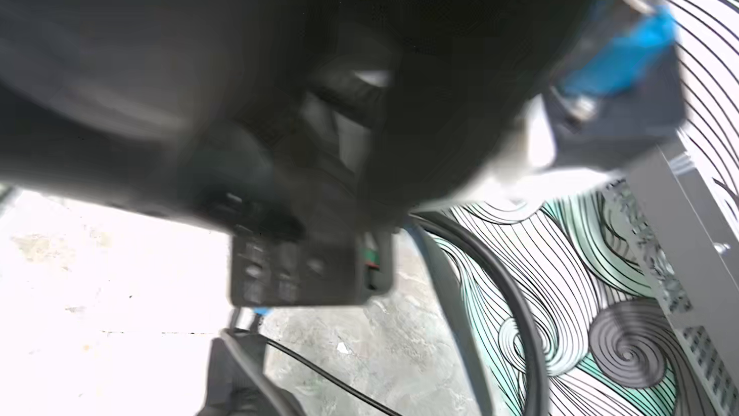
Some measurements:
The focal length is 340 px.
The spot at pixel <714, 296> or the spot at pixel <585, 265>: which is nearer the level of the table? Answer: The spot at pixel <585, 265>.
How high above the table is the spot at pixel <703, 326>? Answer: 354 millimeters.
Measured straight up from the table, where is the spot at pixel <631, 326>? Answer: 241 millimeters.
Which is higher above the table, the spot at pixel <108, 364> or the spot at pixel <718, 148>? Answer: The spot at pixel <718, 148>.
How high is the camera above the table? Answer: 460 millimeters.
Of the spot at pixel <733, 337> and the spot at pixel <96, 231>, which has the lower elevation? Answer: The spot at pixel <96, 231>.
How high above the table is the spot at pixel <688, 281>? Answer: 360 millimeters.
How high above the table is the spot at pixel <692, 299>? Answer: 356 millimeters.
